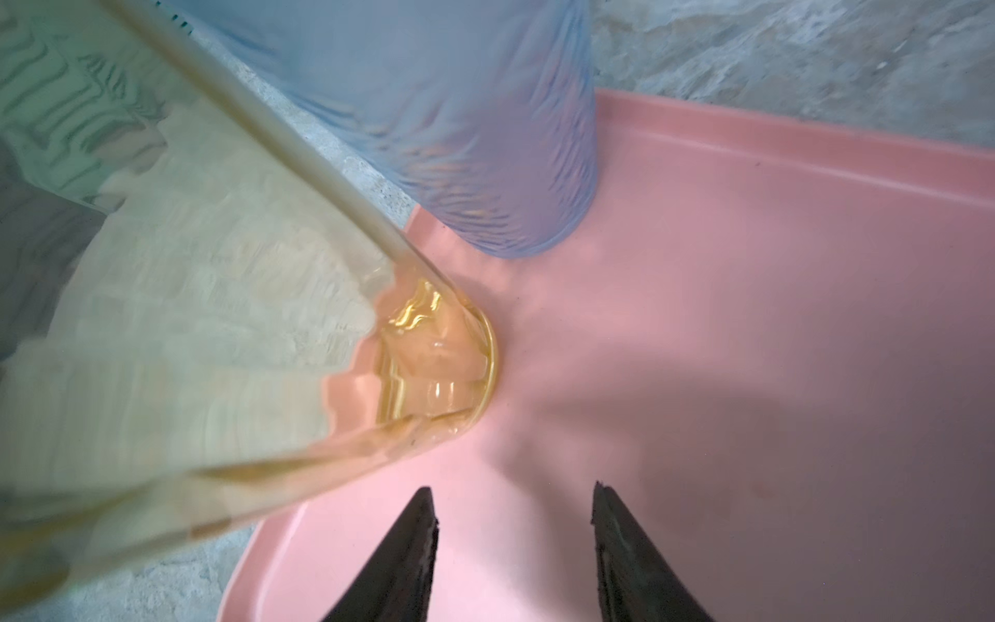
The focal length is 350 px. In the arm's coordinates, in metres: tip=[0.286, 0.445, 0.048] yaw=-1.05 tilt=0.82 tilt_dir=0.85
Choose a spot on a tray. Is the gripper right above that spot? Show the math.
Tray: pixel (754, 322)
Where the gripper would land: (535, 488)
Gap right in the picture ≈ 0.075 m
Gap up in the picture ≈ 0.051 m
Picture right, in the arm's axes = (cos(yaw), sin(yaw)) = (cos(-1.05), sin(-1.05)) = (0.498, -0.867)
Picture up, in the arm's axes = (-sin(yaw), cos(yaw)) = (0.867, 0.498)
Move = gap right · picture right + gap up · picture up = 0.075 · (0.498, -0.867) + 0.051 · (0.867, 0.498) = (0.082, -0.040) m
Target = tip + move = (0.286, 0.445) + (0.082, -0.040) = (0.368, 0.405) m
Length of the move = √(0.082² + (-0.040)²) = 0.091 m
Lined up (within 0.02 m)? 0.091 ≥ 0.02, so no
